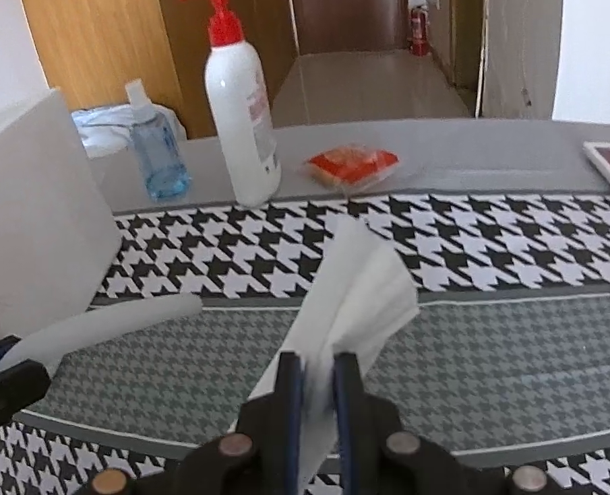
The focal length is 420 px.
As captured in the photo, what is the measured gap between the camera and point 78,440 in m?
0.215

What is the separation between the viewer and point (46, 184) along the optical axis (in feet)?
0.847

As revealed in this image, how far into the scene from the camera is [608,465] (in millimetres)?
154

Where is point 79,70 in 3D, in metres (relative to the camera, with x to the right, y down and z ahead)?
(-0.868, -0.684, 1.315)

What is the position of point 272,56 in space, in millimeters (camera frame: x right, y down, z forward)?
(-232, -1336, 2667)

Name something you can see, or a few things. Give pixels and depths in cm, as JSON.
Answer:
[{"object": "orange snack packet", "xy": [354, 162], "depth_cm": 36.9}, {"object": "folded white tissue", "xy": [356, 292], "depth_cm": 12.7}, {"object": "small blue spray bottle", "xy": [159, 149], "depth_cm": 38.5}, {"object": "white pump bottle", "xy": [242, 122], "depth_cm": 32.6}]

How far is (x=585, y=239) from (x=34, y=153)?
0.431 m

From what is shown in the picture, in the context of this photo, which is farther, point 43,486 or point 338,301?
point 43,486

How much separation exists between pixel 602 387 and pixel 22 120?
0.414 m

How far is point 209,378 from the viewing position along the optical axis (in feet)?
0.799

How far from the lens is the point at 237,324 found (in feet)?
0.903

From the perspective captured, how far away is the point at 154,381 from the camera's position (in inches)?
9.69

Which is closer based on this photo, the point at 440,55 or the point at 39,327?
the point at 39,327

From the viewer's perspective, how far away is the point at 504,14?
1.396 meters

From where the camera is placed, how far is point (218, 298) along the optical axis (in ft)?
0.973

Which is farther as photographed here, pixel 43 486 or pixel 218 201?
pixel 218 201

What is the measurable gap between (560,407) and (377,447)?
176 mm

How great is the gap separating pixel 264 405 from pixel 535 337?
0.206 metres
